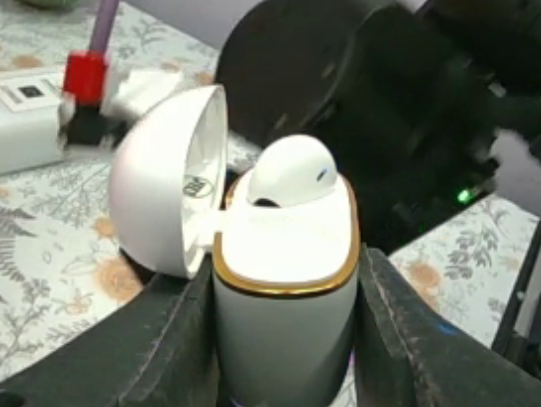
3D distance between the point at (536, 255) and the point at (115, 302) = 399 millimeters
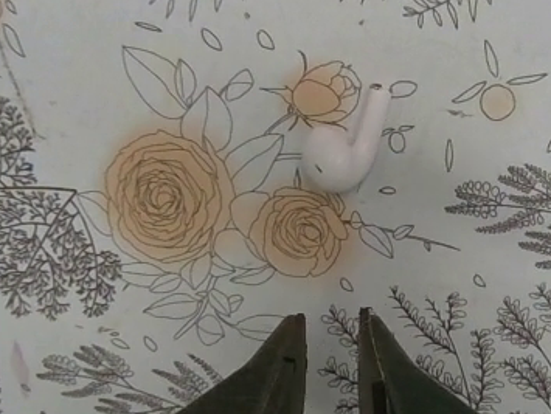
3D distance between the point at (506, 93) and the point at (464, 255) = 45 millimeters
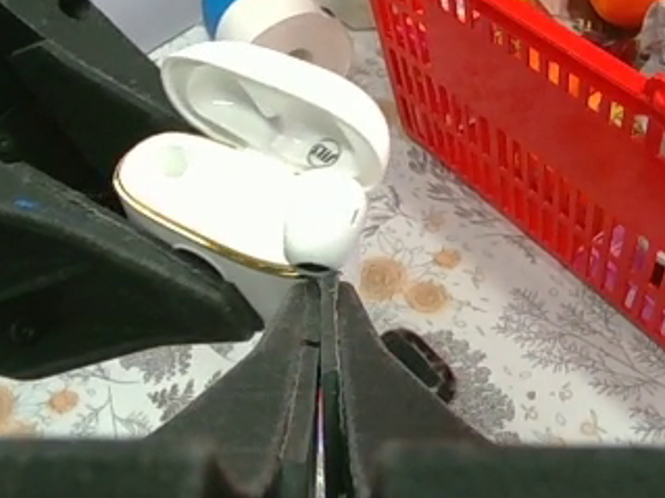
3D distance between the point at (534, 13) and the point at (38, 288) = 345 millimeters
